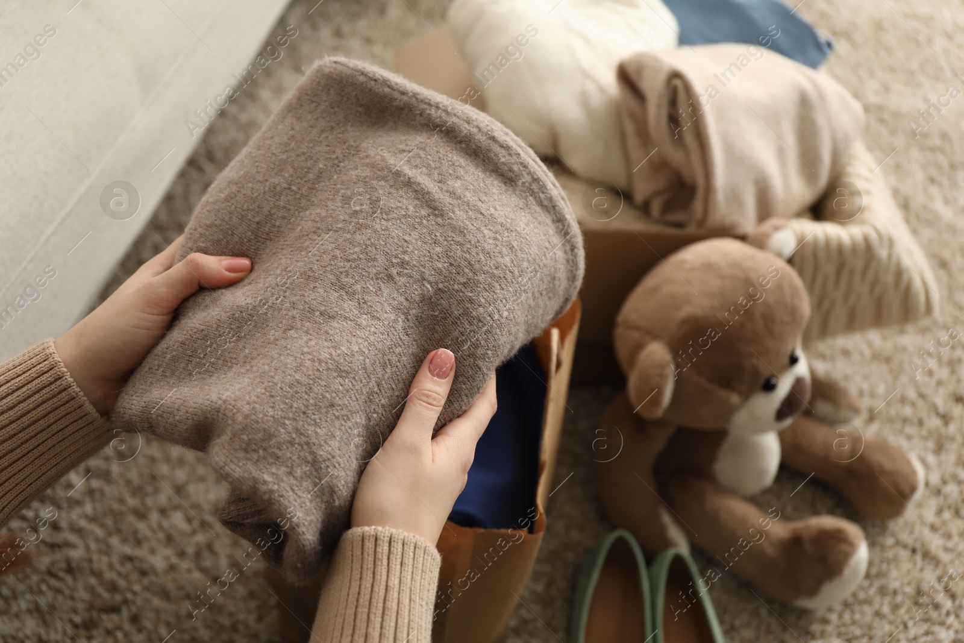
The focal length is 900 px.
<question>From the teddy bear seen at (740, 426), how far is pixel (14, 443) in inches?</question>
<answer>Approximately 23.6 inches</answer>
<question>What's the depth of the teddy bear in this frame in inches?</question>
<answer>Approximately 32.7 inches</answer>
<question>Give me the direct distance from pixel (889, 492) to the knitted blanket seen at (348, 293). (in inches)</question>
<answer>Approximately 24.3 inches</answer>
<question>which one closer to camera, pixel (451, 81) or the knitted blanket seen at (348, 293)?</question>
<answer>The knitted blanket seen at (348, 293)</answer>
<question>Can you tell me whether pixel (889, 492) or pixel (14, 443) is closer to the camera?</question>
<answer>Pixel (14, 443)</answer>
